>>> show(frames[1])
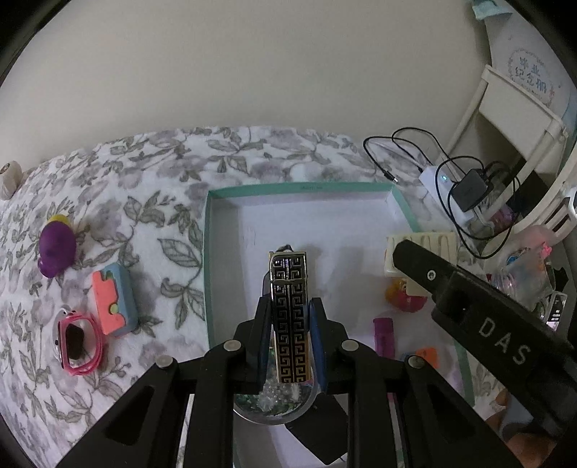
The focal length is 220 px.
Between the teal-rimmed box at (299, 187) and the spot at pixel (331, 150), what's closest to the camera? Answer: teal-rimmed box at (299, 187)
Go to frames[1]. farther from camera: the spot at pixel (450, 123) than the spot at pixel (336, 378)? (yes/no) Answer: Yes.
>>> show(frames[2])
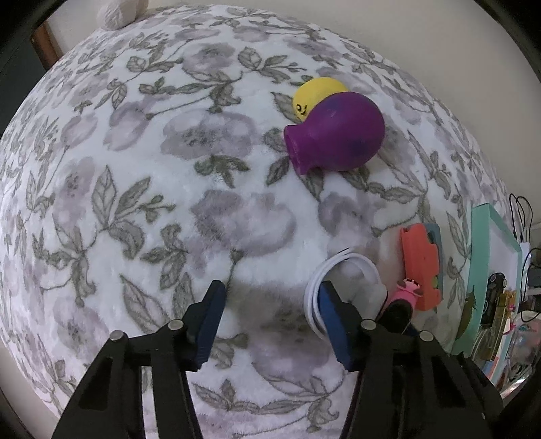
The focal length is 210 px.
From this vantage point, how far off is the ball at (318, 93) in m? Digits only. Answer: 0.116
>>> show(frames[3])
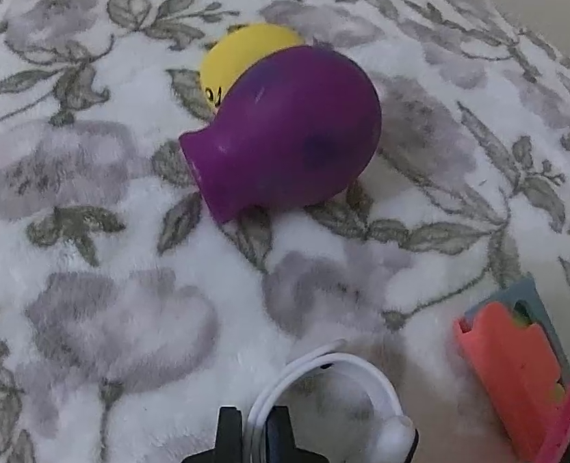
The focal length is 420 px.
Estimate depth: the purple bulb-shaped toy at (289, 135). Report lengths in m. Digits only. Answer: 0.123
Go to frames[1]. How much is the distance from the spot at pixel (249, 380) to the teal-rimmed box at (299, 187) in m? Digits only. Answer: 0.207
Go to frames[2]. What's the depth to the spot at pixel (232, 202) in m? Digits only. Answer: 0.133
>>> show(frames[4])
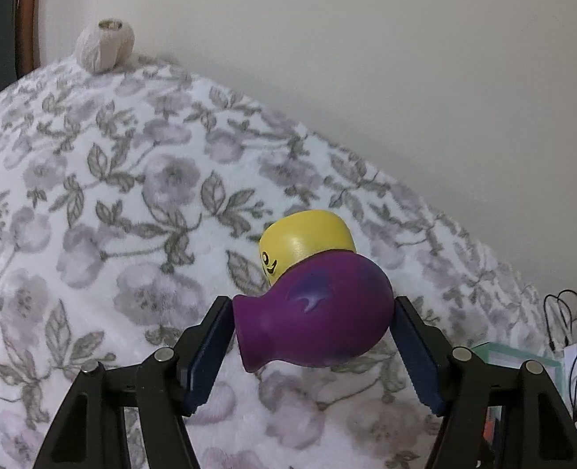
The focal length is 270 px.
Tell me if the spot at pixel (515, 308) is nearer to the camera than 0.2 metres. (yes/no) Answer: No.
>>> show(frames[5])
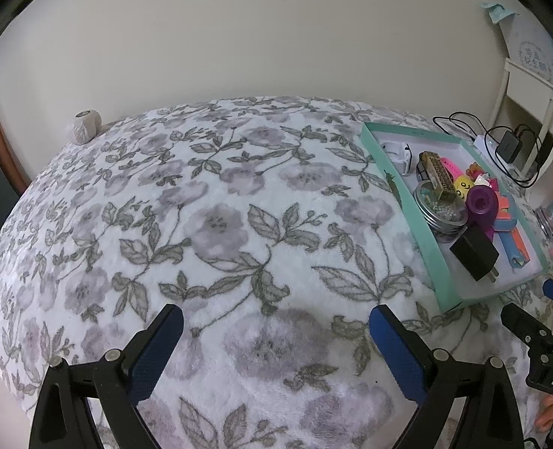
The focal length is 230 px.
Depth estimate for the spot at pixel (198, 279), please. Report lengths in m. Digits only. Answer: 0.190
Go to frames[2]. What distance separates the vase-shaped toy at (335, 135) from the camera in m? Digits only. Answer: 0.106
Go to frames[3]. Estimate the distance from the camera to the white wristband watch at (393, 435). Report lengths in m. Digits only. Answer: 0.100
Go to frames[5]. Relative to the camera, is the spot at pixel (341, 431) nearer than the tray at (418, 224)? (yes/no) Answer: Yes.
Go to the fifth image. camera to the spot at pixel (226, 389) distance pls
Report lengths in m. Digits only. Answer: 0.130
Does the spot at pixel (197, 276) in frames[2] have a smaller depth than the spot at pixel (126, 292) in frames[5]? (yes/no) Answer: Yes.
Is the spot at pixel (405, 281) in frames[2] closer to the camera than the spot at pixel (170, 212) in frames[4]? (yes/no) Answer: Yes.
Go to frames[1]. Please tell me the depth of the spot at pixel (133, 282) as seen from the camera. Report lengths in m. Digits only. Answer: 0.183
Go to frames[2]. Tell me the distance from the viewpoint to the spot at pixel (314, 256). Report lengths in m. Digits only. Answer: 0.134
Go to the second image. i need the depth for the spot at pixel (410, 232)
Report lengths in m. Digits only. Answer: 0.131
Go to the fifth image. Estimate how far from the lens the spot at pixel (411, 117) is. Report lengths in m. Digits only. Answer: 0.423
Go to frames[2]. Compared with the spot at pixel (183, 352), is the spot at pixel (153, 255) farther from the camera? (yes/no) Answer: Yes.
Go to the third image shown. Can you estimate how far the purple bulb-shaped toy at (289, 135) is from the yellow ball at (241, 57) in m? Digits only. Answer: 0.043
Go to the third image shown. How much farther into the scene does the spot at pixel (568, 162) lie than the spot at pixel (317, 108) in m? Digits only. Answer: 0.097
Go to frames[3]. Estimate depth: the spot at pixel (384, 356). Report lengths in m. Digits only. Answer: 0.143
